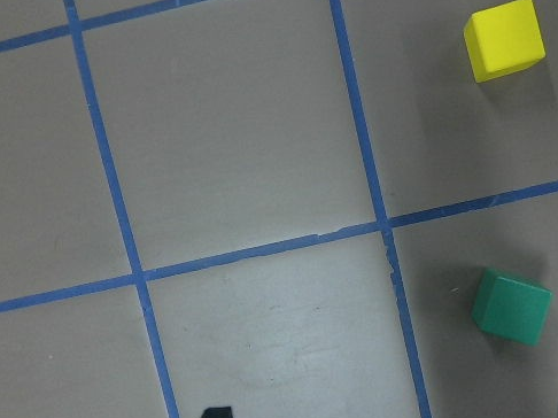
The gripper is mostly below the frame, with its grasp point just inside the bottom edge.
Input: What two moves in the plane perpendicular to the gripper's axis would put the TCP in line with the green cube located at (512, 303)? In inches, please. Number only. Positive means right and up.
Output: 4.9, -1.6
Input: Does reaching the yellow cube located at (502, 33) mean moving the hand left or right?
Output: right
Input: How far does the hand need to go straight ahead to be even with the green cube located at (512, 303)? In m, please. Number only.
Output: 0.290
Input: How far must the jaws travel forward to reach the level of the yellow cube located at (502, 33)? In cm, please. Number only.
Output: 28.8
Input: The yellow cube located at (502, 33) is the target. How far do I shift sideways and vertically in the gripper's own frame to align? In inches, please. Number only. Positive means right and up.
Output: 4.3, 7.2
